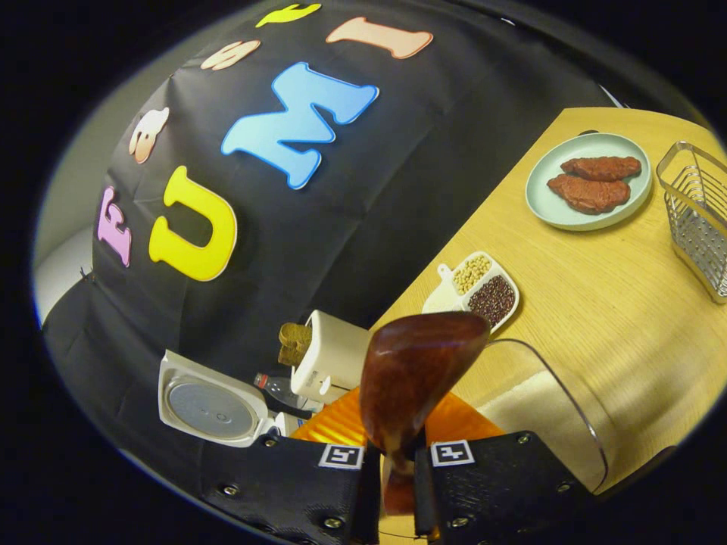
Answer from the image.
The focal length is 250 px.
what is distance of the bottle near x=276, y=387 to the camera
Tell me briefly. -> Estimated at 36.5 centimeters.
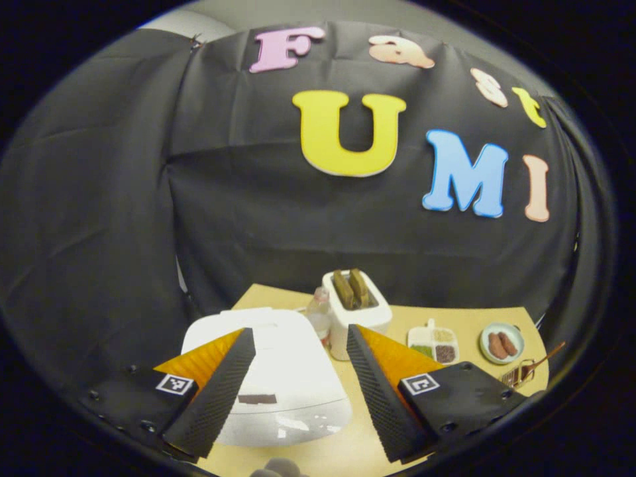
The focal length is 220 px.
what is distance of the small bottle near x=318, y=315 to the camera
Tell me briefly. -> Estimated at 48.2 centimeters.
